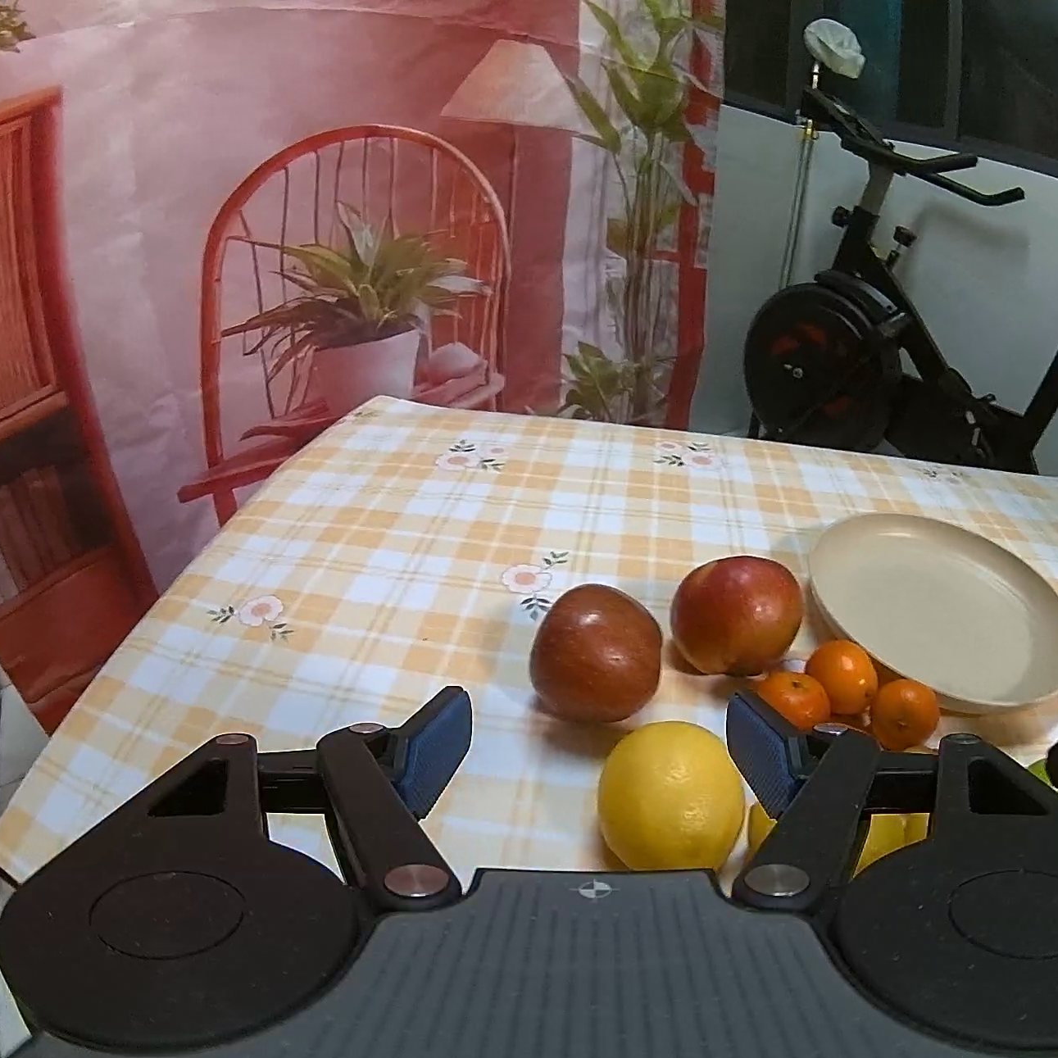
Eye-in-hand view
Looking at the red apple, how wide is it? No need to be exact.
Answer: 6cm
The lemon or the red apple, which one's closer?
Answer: the lemon
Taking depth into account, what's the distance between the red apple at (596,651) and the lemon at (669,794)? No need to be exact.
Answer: 7cm
